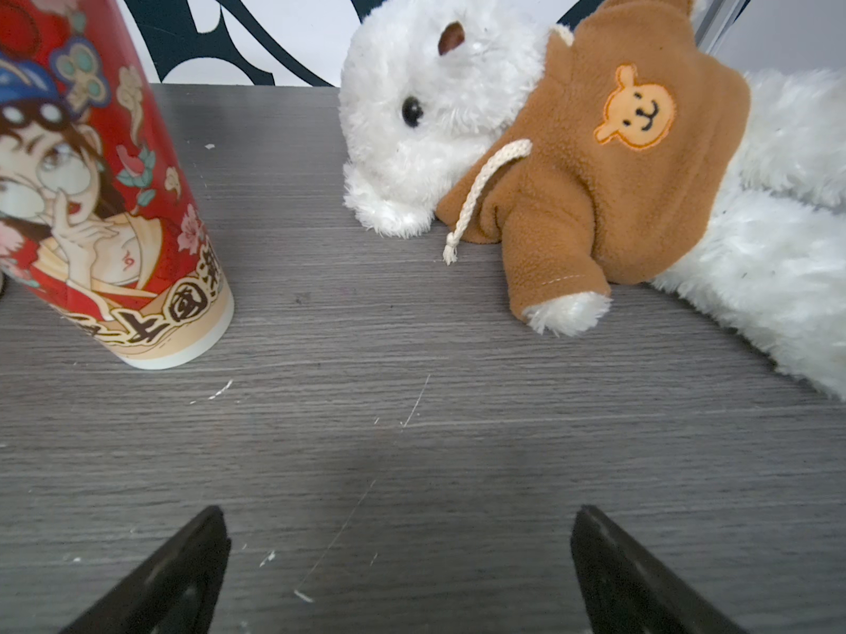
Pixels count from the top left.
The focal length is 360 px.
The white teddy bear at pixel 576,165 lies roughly 16.1 cm from the fingertips.
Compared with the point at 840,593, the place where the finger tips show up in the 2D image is higher.
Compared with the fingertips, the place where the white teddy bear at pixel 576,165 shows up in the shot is higher.
